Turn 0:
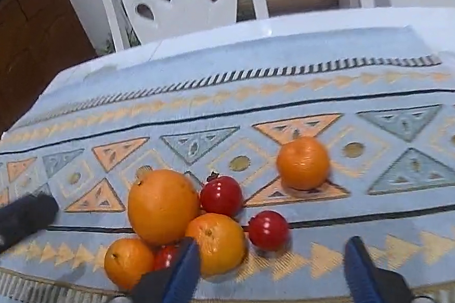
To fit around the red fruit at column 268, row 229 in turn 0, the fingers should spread 3.0 centimeters.
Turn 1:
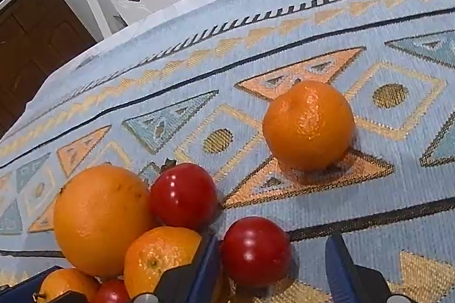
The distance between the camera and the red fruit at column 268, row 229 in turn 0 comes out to 21.8 centimeters.
